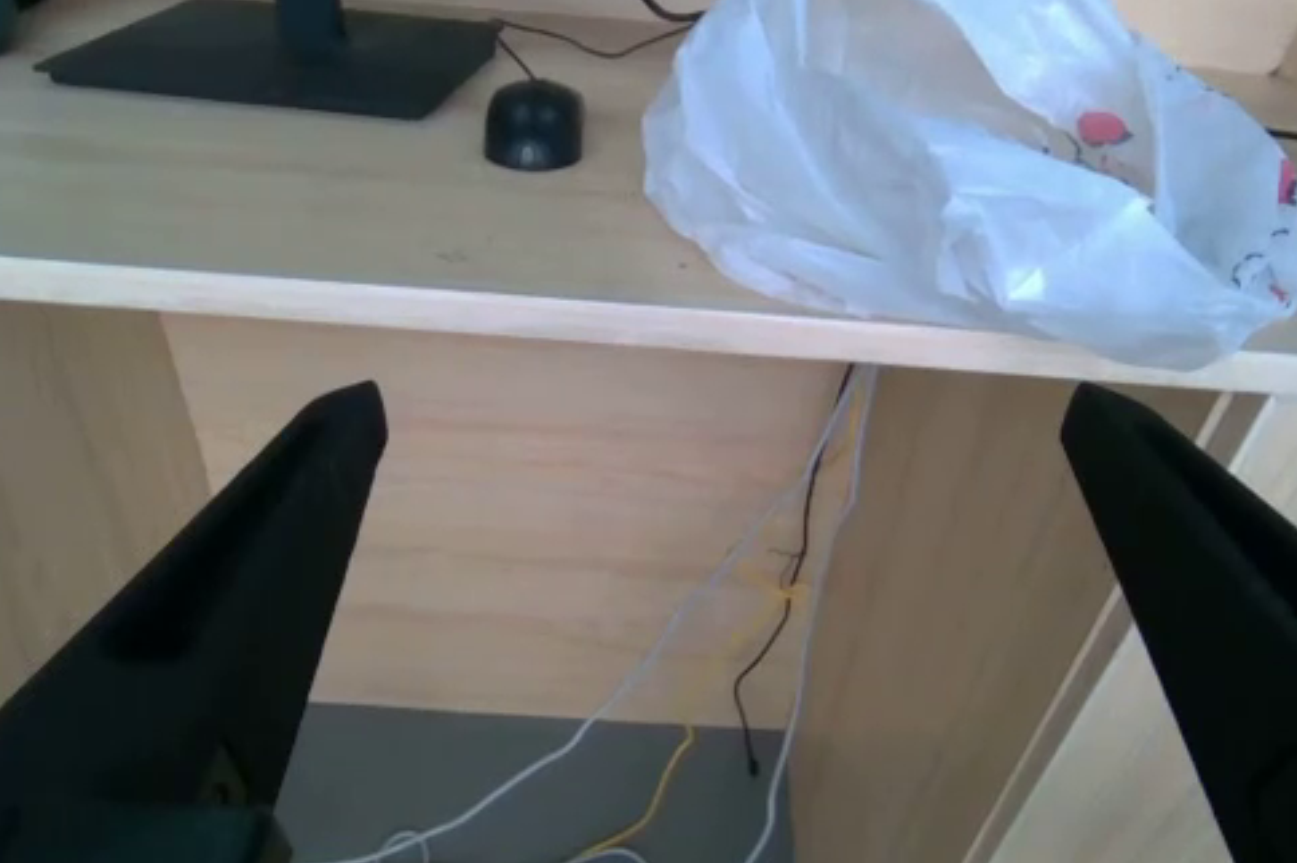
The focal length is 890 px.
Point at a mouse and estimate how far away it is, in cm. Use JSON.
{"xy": [534, 135], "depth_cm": 44.9}
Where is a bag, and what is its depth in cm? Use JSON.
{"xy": [944, 159], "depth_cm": 25.9}
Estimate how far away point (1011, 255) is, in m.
0.26
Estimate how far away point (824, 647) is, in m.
1.04
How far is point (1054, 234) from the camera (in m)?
0.26
